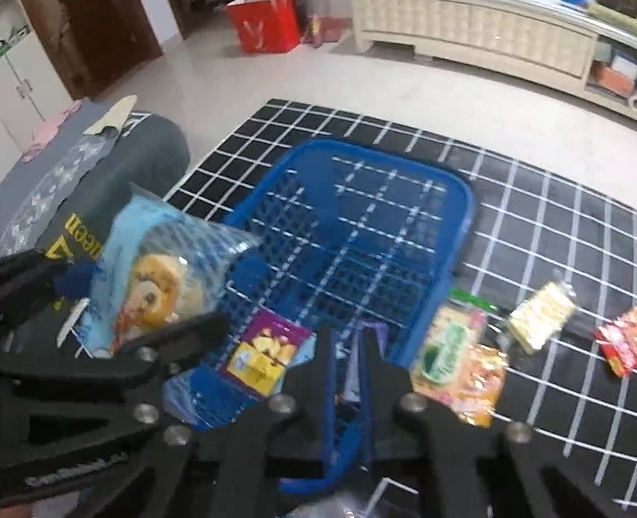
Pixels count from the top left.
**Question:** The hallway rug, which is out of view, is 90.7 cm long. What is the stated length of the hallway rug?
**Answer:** The hallway rug is stated to be 90.7 cm long.

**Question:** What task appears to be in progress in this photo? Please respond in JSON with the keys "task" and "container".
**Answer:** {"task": "handling packaged items around a basket", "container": "blue plastic basket"}

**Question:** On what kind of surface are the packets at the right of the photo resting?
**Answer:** A black surface with white grid lines

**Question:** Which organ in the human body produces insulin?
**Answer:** The pancreas

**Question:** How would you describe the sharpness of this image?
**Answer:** Somewhat soft and slightly blurred

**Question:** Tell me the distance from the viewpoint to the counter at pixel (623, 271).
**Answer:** 11.6 in

